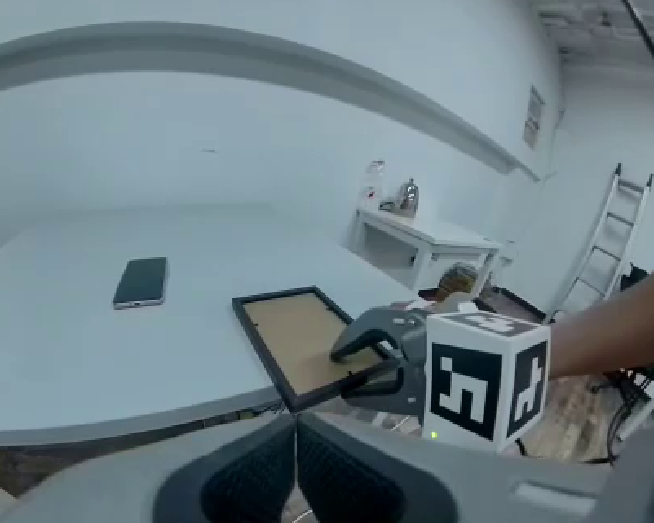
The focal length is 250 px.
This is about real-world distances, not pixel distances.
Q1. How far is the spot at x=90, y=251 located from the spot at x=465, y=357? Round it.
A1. 0.7 meters

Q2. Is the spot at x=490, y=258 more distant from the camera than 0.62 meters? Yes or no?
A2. Yes

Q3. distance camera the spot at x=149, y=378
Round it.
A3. 0.2 meters

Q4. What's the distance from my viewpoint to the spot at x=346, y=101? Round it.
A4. 1.2 meters

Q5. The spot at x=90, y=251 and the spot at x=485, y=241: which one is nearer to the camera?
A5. The spot at x=90, y=251

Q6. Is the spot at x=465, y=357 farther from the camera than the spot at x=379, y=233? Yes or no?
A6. No

